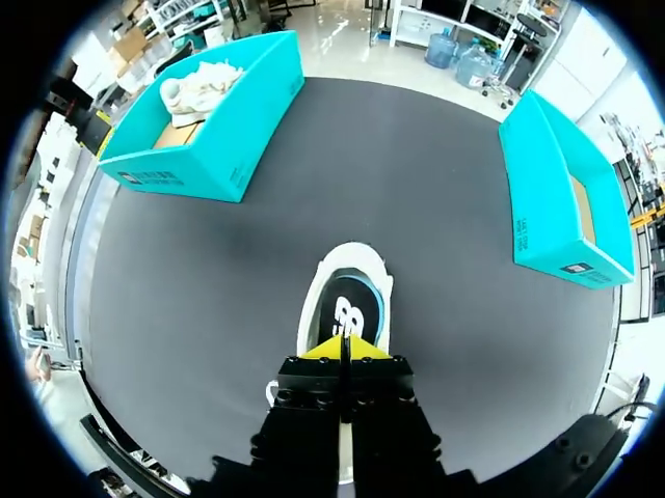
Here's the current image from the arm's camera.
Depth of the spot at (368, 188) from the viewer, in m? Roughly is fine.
The camera is 0.29 m from the spot at (368, 188).
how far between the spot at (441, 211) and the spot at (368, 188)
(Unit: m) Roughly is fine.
Close to 0.11 m.
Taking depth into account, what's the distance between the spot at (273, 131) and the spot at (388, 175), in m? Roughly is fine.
That's roughly 0.21 m.
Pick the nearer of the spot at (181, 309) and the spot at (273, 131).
That's the spot at (181, 309).
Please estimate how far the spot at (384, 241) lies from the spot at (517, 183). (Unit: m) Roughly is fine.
Roughly 0.26 m.
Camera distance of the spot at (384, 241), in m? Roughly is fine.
Roughly 0.28 m from the viewpoint.
